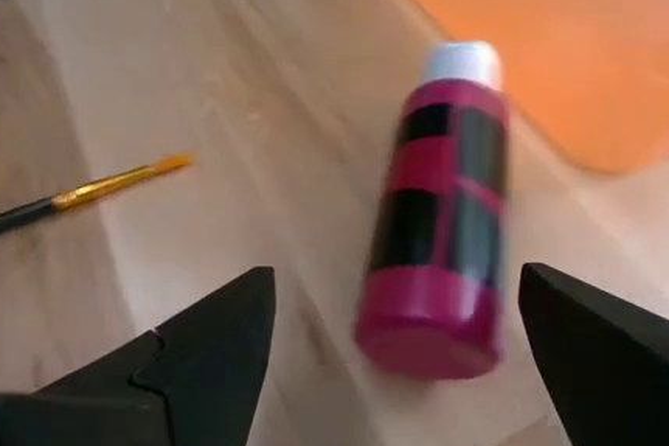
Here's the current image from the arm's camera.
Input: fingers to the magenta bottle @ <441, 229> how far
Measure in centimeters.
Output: My estimate: 1.3 centimeters.
